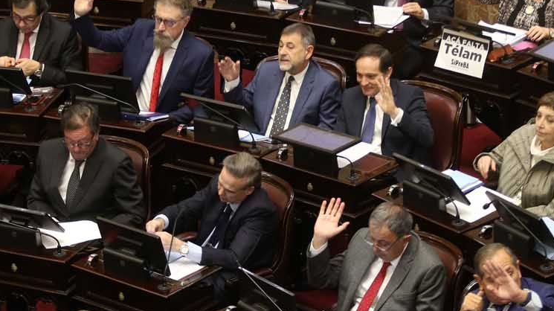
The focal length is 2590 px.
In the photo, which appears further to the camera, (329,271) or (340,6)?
(340,6)

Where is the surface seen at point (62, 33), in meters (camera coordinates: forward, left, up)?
(15.26, 1.27, 0.72)

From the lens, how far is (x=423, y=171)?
39.5 feet

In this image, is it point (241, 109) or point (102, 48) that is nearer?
point (241, 109)

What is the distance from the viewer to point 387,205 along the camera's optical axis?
11.3 m

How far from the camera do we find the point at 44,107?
14.1 metres

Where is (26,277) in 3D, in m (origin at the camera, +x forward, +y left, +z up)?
(12.05, 1.17, -0.57)

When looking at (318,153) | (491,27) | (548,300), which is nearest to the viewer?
(548,300)

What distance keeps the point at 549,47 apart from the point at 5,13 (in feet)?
13.6

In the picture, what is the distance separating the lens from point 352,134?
547 inches

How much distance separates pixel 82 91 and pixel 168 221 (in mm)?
1573

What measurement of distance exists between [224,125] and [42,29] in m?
2.36

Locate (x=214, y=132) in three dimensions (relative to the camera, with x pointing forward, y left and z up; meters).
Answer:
(13.38, 0.32, 0.12)

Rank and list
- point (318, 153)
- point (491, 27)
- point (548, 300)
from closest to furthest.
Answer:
point (548, 300), point (318, 153), point (491, 27)

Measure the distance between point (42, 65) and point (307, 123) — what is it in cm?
207

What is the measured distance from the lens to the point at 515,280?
1051cm

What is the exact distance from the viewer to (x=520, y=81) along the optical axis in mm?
14207

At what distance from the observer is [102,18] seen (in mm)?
16293

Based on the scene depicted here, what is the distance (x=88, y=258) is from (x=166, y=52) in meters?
3.41

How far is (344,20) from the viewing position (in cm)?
1539

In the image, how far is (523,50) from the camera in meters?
14.5

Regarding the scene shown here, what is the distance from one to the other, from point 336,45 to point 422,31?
0.60 meters
